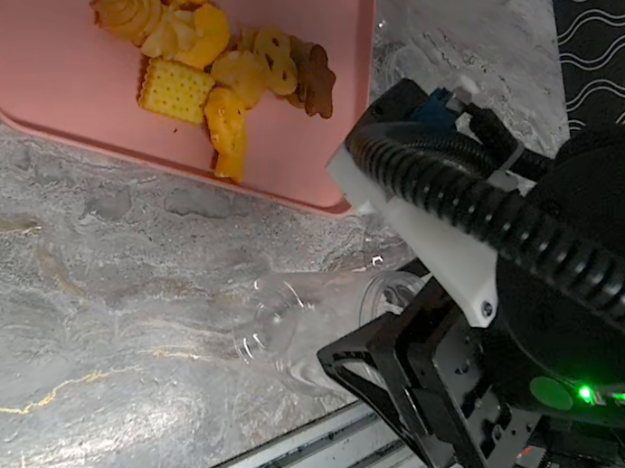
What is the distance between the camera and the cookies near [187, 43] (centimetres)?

37.0 centimeters

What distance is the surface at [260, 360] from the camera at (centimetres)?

43.3 centimeters

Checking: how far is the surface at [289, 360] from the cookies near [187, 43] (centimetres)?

22.3 centimeters

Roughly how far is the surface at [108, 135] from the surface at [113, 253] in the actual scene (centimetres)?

6.8 centimeters

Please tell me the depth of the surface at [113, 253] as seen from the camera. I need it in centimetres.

35.7 centimeters

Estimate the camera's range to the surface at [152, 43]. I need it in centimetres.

36.0 centimeters

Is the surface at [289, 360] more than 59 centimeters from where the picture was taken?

no

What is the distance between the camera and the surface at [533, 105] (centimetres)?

72.7 centimeters

